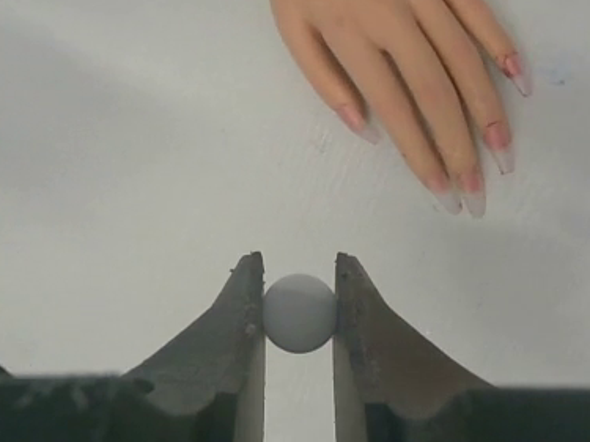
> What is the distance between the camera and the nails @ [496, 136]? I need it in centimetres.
26.8 cm
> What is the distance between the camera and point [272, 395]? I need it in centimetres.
32.8 cm
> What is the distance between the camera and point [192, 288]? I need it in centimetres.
35.2 cm
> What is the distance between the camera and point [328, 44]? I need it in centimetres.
28.5 cm
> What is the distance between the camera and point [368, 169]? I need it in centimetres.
30.6 cm
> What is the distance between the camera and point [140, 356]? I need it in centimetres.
36.8 cm
